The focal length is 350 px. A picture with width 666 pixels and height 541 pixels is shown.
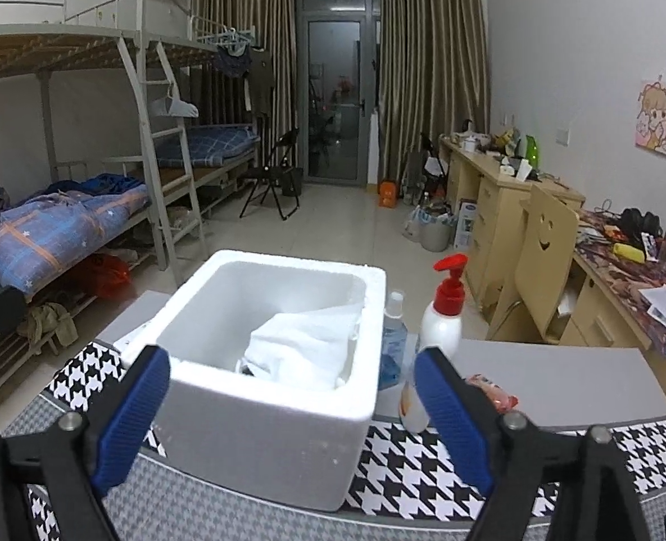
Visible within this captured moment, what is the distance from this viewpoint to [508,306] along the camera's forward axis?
1.392 m

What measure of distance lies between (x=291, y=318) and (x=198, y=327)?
89 millimetres

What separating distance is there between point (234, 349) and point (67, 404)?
239mm

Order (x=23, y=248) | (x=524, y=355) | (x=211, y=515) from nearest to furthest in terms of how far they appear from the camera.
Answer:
(x=211, y=515), (x=524, y=355), (x=23, y=248)

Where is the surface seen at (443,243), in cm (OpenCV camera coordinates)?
(83.3, -19.5, 250.3)

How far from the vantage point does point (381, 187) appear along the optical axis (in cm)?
332.3

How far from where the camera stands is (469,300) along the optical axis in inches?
77.99

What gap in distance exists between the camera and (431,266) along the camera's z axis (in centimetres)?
233.5

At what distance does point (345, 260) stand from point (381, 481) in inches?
81.39

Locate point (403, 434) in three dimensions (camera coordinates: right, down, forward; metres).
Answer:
(0.082, 0.181, 0.347)

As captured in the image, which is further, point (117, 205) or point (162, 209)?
point (162, 209)

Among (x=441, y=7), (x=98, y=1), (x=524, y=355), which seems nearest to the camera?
(x=524, y=355)

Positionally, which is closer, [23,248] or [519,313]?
[23,248]

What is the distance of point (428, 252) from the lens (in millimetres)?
2522

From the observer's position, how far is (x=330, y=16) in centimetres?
307.8

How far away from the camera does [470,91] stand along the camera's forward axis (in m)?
3.100

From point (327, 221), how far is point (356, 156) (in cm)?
127.1

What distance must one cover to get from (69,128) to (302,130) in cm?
250.5

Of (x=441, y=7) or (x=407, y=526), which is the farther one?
(x=441, y=7)

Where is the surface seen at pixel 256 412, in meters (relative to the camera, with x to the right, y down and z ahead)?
(-0.044, 0.087, 0.193)

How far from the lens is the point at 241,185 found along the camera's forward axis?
344.9cm

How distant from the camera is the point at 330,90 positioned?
11.481ft

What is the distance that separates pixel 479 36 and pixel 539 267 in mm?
3117
